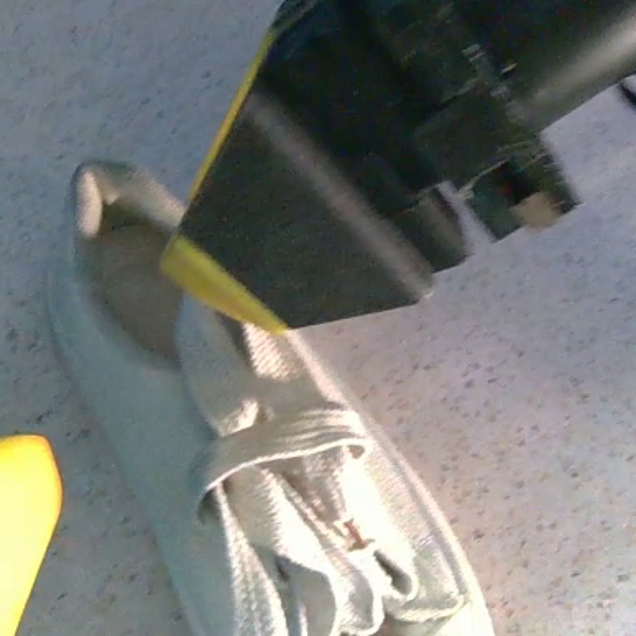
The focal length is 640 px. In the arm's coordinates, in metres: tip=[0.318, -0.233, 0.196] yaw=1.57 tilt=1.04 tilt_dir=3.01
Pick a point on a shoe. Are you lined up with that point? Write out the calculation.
Shoe: at (298, 530)
Spot straight below the gripper: (302, 552)
Gap right in the image ~ -0.002 m
Gap up in the image ~ 0.005 m
Image right, in the arm's axes = (cos(yaw), sin(yaw)) = (cos(1.57), sin(1.57)) = (0.001, 1.000)
Image up, in the arm's axes = (-sin(yaw), cos(yaw)) = (-1.000, 0.001)
Move = gap right * image right + gap up * image up = -0.002 * (0.001, 1.000) + 0.005 * (-1.000, 0.001) = (-0.005, -0.002) m
Goal = tip + move = (0.318, -0.233) + (-0.005, -0.002) = (0.313, -0.235) m
Length of the move = sqrt((-0.005)**2 + (-0.002)**2) = 0.005 m
Lined up (within 0.02 m)? 0.005 < 0.02, so yes
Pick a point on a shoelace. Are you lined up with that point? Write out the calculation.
Shoelace: at (321, 557)
Spot straight below the gripper: (302, 552)
Gap right in the image ~ 0.006 m
Gap up in the image ~ -0.001 m
Image right, in the arm's axes = (cos(yaw), sin(yaw)) = (cos(1.57), sin(1.57)) = (0.001, 1.000)
Image up, in the arm's axes = (-sin(yaw), cos(yaw)) = (-1.000, 0.001)
Move = gap right * image right + gap up * image up = 0.006 * (0.001, 1.000) + (-0.001) * (-1.000, 0.001) = (0.001, 0.006) m
Goal = tip + move = (0.318, -0.233) + (0.001, 0.006) = (0.319, -0.227) m
Length of the move = sqrt(0.001**2 + 0.006**2) = 0.006 m
Lined up (within 0.02 m)? 0.006 < 0.02, so yes
